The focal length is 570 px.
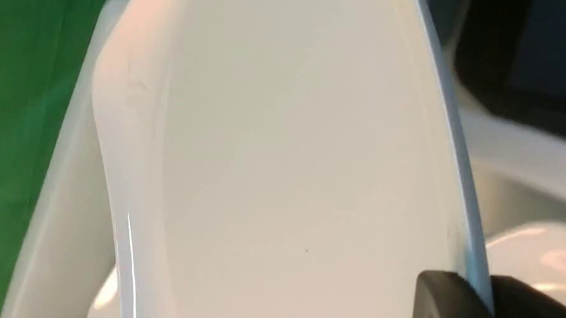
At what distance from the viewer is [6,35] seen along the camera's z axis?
471 mm

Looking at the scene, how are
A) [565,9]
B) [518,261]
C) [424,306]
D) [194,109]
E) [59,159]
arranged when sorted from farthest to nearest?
1. [59,159]
2. [565,9]
3. [518,261]
4. [194,109]
5. [424,306]

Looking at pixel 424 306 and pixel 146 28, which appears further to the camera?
pixel 146 28

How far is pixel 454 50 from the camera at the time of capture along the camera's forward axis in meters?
0.417

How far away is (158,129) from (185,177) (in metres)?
0.022

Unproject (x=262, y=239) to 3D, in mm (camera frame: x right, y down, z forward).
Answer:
(-8, 29, 206)

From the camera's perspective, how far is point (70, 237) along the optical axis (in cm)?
50.7

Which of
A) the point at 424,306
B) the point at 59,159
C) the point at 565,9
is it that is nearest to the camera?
the point at 424,306

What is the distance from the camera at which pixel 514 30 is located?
0.389 meters

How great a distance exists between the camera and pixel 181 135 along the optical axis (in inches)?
8.66

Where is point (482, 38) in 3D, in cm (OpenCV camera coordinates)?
(13.7, -8.3, 40.4)

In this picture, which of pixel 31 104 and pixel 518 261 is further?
pixel 31 104

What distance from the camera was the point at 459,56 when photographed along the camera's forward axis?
0.414 m

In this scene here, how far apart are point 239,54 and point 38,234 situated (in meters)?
0.372

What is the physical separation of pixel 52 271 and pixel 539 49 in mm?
432

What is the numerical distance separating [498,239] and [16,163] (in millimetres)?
408

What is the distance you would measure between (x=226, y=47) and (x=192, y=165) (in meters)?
0.047

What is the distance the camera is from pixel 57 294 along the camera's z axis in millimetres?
523

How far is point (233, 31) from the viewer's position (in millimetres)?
201

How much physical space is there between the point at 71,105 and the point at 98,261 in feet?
0.487

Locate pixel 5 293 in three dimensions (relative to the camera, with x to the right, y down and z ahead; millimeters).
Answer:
(-266, 129, 539)

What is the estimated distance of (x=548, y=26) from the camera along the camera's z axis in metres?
0.375

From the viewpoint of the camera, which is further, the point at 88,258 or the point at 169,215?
the point at 88,258
